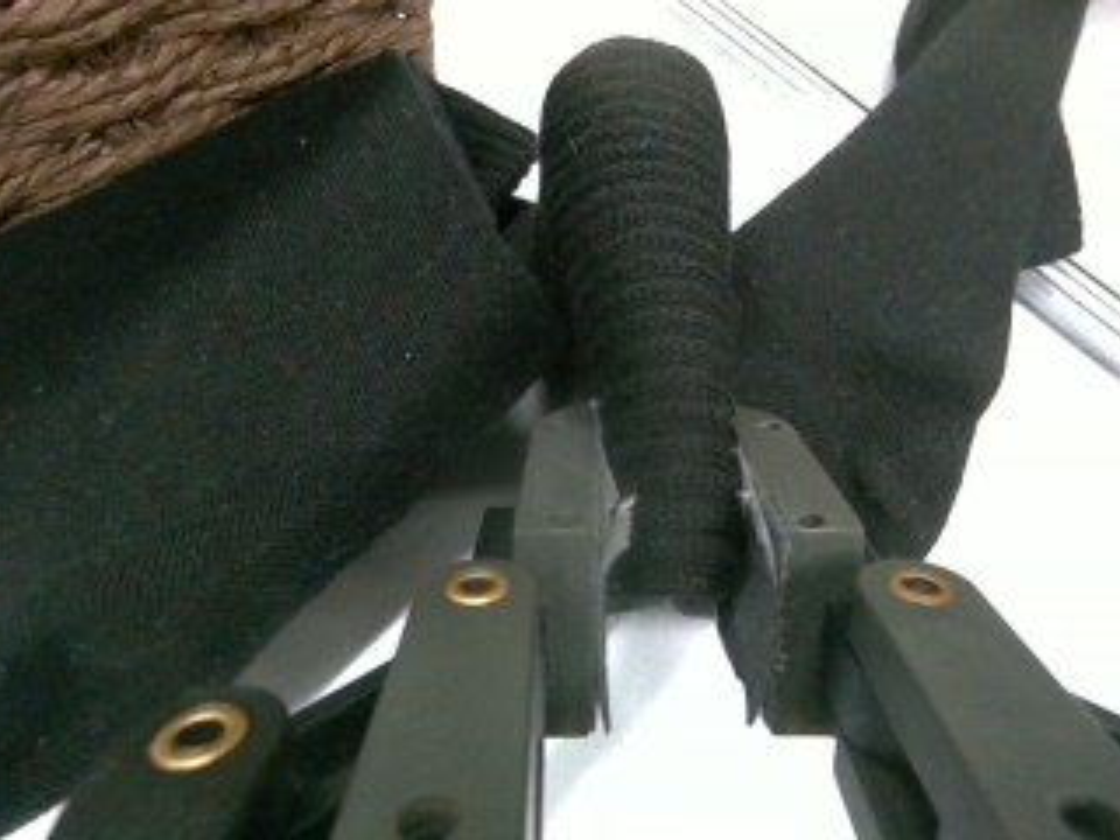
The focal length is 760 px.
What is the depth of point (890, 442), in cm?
11.1
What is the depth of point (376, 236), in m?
0.107
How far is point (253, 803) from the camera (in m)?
0.050
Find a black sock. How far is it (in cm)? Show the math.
Position in the image: (190, 376)
Edges: (22, 229), (249, 655)
Apparent size = sqrt((249 - 22)**2 + (655 - 229)**2) = 483 px
Actual size ~ 6.4 cm
Distance from the camera = focal length * actual size / apparent size = 760 * 6.4 / 483 = 10.1 cm
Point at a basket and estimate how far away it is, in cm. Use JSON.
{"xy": [8, 96], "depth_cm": 9.8}
